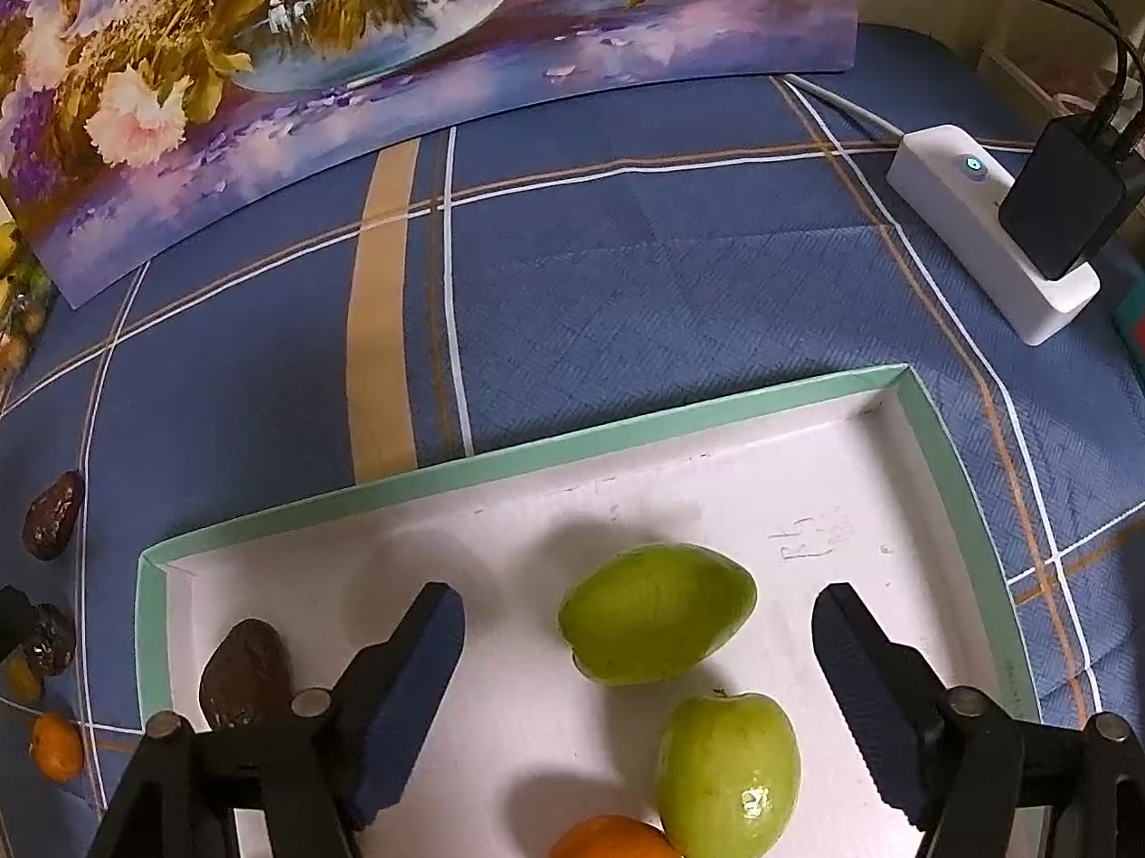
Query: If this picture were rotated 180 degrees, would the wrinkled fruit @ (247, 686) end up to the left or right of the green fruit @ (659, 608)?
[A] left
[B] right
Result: B
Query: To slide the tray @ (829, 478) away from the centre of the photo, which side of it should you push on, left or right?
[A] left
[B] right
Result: A
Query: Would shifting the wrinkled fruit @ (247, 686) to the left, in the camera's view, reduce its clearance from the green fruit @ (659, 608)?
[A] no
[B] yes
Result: A
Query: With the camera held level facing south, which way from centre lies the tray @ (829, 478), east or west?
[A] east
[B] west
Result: B
